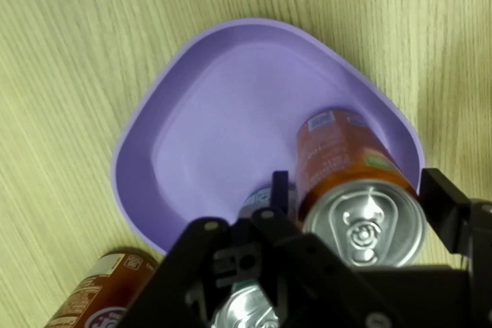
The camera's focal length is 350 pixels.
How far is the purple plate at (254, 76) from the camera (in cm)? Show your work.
Actual size ≈ 17.2 cm
Edge pixels: (112, 159), (377, 89)
Size in pixels = √((377 - 112)² + (159 - 89)²) = 274 px
Depth = focal length × actual size / size in pixels = 350 × 17.2 / 274 = 22.0 cm
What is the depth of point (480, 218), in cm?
11.5
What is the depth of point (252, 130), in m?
0.249
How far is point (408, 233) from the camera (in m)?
0.148
